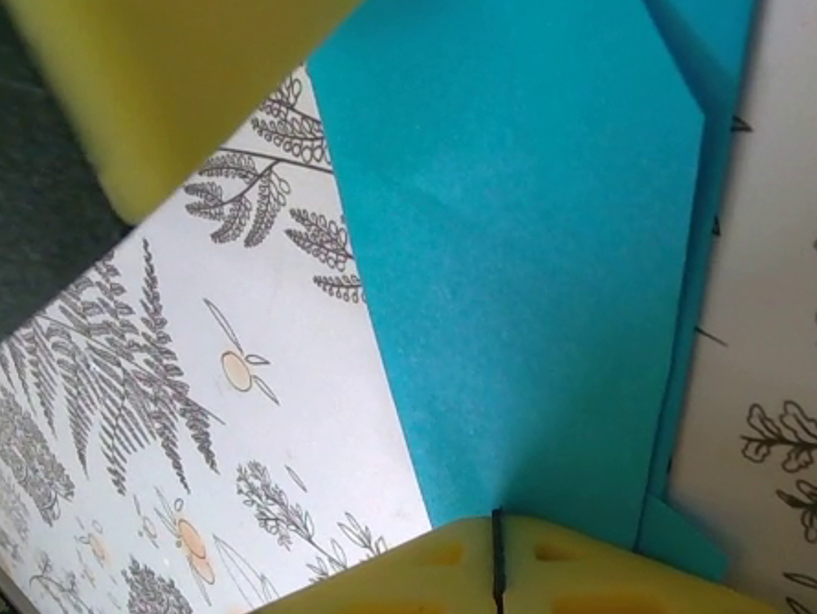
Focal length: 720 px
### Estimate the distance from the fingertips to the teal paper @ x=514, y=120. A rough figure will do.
The straight-line distance between the gripper tips and the teal paper @ x=514, y=120 is 0.06 meters.

